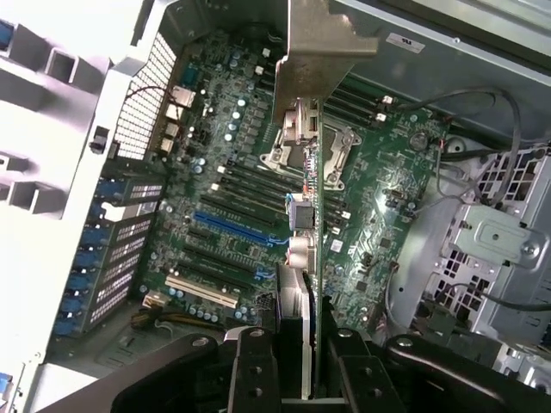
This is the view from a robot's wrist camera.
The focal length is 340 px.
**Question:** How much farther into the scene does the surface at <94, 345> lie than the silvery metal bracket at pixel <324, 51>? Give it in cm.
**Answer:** 20.5 cm.

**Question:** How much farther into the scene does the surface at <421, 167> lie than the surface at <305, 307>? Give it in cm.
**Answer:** 27.3 cm.

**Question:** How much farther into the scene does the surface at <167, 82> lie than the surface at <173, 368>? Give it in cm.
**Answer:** 25.3 cm.

